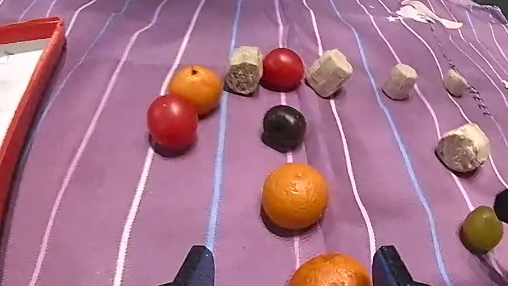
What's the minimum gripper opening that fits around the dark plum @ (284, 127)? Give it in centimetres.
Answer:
That'd be about 2.7cm.
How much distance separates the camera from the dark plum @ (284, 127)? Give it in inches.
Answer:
8.3in from the camera.
